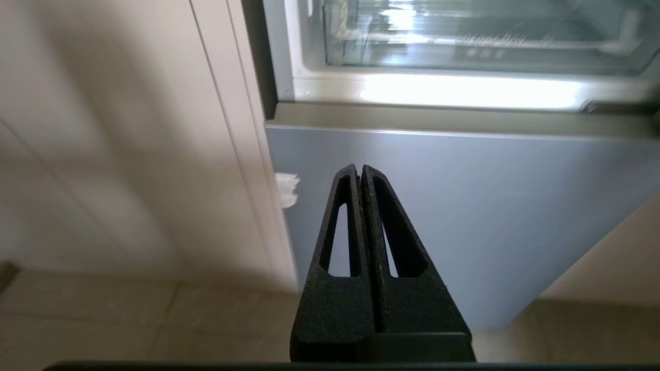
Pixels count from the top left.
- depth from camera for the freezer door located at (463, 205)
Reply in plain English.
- Depth: 599 millimetres.
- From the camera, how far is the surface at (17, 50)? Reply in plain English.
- I'd estimate 527 millimetres.
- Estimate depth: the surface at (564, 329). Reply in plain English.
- 1036 millimetres from the camera.
